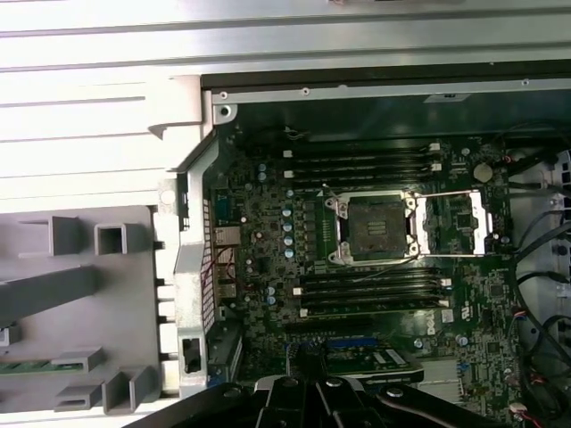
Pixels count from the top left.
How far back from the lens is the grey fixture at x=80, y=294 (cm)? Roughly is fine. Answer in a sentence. Its depth is about 35 cm.
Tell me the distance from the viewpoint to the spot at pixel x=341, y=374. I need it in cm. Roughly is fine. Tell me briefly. Close to 29 cm.
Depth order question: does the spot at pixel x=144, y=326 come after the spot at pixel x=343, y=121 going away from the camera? Yes
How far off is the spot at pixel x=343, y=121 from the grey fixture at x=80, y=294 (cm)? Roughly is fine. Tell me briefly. Estimated: 30 cm.
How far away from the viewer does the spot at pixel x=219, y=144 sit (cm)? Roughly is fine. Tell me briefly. Roughly 23 cm from the viewpoint.
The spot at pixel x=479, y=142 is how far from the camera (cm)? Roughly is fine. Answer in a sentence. It's roughly 37 cm from the lens.
